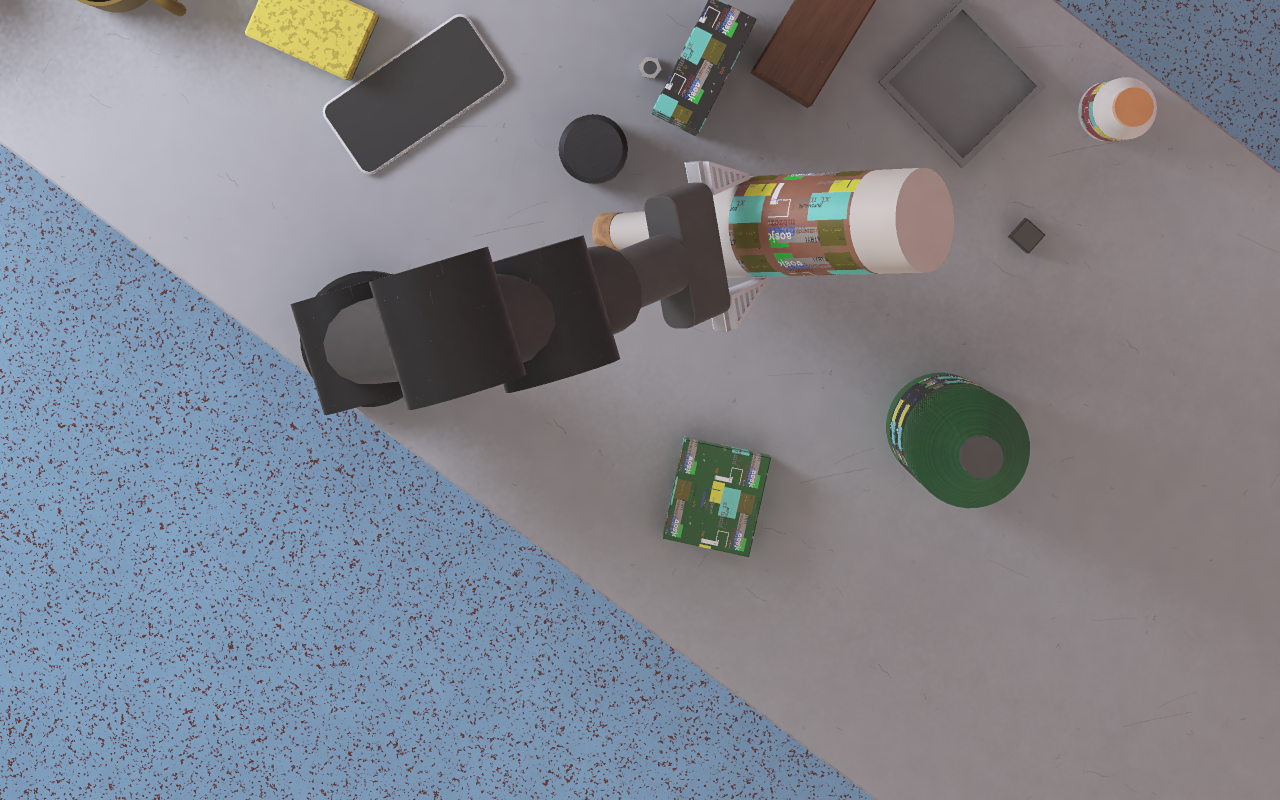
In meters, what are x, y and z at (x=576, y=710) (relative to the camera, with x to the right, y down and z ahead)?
(-0.065, 0.318, 3.285)

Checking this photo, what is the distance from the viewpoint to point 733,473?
2577 millimetres

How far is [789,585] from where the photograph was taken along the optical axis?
2.612 metres

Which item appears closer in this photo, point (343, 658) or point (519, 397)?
point (519, 397)

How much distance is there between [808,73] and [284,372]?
0.918 m

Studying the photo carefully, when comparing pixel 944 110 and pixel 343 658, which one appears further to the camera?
pixel 343 658

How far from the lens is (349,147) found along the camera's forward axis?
2580 mm

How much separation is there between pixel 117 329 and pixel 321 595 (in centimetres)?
34.0

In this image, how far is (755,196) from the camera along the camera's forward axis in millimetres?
2379

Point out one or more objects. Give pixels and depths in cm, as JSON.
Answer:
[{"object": "block", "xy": [1026, 235], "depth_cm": 257.5}, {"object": "sponge", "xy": [316, 31], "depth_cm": 254.6}]

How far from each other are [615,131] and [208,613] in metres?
1.016

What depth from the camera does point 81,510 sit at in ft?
10.729

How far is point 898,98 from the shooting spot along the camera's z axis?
257.3 centimetres

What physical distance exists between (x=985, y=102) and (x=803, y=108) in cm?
14.6

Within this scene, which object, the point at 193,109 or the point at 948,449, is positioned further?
the point at 193,109

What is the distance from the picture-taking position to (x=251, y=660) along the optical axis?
3.280 meters

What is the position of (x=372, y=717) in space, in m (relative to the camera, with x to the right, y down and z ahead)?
(-0.274, 0.325, 3.285)

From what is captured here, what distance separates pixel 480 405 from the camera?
102.44 inches
